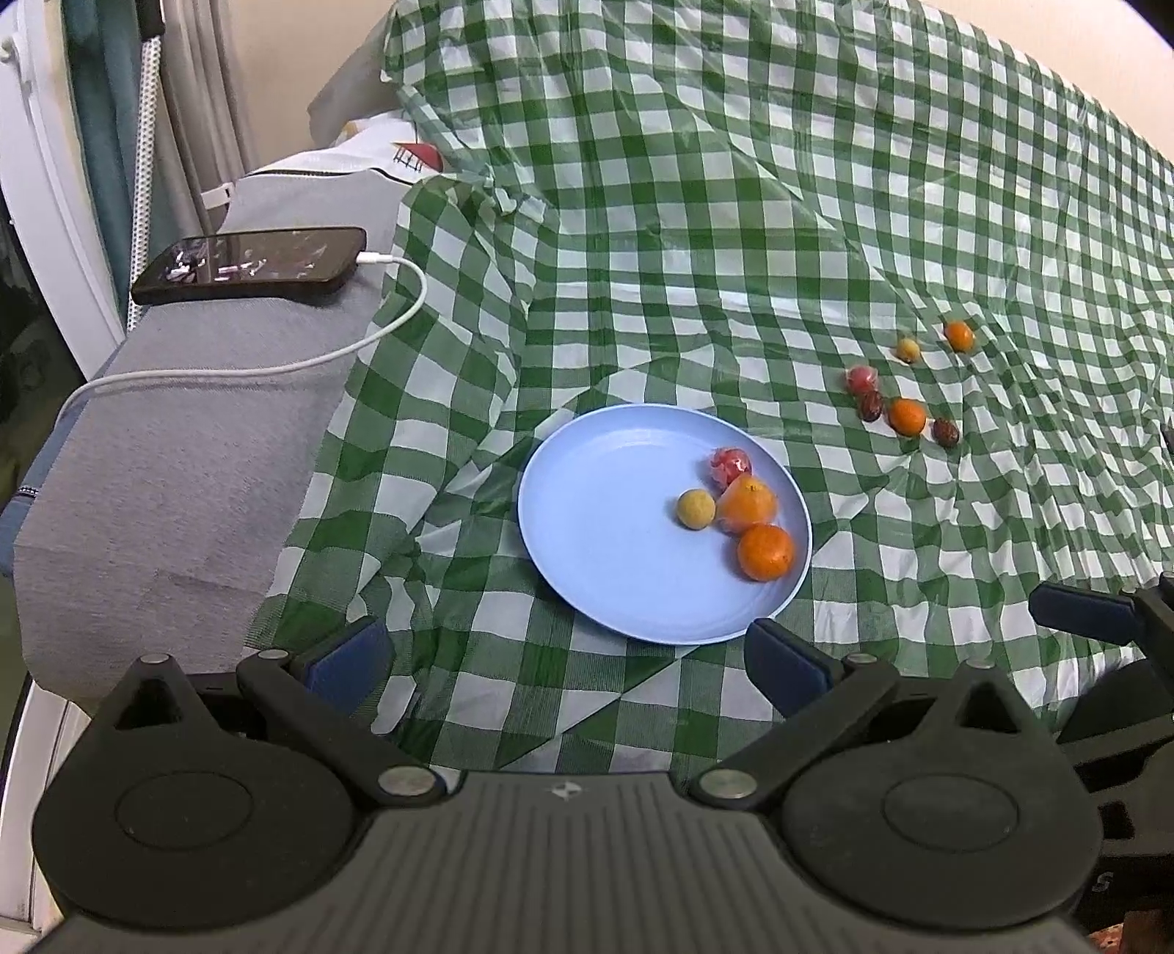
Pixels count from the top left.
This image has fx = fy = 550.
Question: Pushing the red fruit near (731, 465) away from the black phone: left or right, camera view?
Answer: right

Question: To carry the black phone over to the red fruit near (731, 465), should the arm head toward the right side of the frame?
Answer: yes

